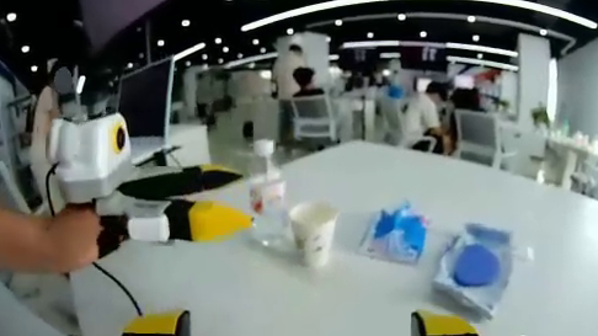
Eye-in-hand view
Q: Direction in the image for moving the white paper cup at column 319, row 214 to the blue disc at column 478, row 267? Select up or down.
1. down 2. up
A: 1. down
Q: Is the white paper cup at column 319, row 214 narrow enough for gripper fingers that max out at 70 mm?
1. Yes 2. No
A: 1. Yes
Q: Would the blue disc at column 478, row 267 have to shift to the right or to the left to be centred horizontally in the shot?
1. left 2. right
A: 1. left
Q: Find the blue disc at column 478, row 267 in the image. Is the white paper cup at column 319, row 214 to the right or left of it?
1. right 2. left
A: 2. left
